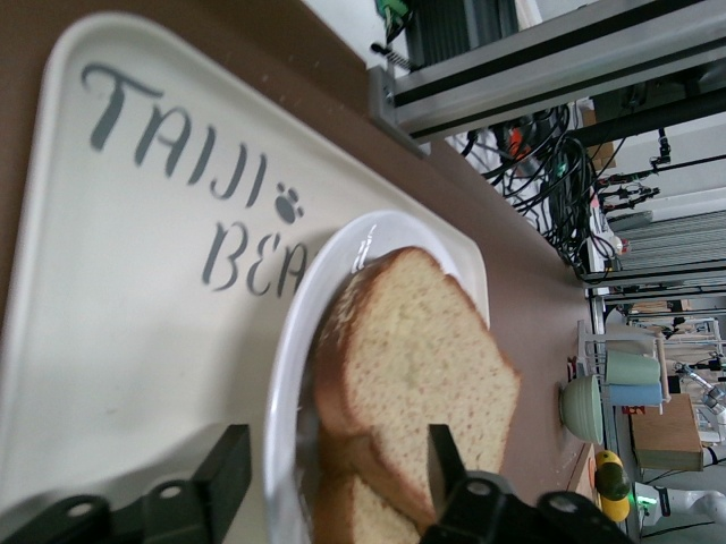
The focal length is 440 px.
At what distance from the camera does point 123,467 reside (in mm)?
141

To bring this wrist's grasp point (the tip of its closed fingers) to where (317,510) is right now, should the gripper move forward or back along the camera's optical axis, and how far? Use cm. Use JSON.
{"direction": "forward", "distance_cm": 1.9}

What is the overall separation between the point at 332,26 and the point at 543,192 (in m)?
0.57

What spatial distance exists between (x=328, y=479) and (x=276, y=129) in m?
0.17

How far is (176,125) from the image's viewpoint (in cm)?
17.1

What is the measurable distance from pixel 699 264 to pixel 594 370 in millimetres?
511

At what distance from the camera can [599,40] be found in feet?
0.85

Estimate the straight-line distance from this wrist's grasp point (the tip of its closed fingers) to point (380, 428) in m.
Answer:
0.02

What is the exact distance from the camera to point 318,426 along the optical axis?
7.80 inches

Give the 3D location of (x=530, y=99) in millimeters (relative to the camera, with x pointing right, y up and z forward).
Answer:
(111, 121, 297)

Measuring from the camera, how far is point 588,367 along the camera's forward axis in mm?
1063

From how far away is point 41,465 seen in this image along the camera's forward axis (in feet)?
0.40

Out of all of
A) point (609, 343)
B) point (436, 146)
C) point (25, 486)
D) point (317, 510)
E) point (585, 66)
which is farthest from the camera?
point (609, 343)

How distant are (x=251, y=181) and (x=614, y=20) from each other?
0.759ft

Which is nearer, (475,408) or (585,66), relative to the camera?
(475,408)

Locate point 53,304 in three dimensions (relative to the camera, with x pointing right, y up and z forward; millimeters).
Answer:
(-92, -8, 128)

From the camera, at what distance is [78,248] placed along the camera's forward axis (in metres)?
0.14

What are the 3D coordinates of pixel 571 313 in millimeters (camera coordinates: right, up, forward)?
(493, -88, 1054)

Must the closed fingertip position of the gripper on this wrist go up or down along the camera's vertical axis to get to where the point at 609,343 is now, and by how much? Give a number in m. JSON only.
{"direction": "down", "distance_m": 0.105}

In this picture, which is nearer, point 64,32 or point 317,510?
point 64,32

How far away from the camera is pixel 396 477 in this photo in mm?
179

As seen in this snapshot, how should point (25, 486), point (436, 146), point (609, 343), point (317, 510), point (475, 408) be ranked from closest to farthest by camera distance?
point (25, 486) < point (317, 510) < point (475, 408) < point (436, 146) < point (609, 343)

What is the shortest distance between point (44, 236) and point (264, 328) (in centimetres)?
9.3

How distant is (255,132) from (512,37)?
19.2 cm

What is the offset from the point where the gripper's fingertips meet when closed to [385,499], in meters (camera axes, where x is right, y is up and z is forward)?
(0.018, -0.035, 0.027)

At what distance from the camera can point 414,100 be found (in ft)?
1.06

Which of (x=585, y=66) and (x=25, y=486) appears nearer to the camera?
(x=25, y=486)
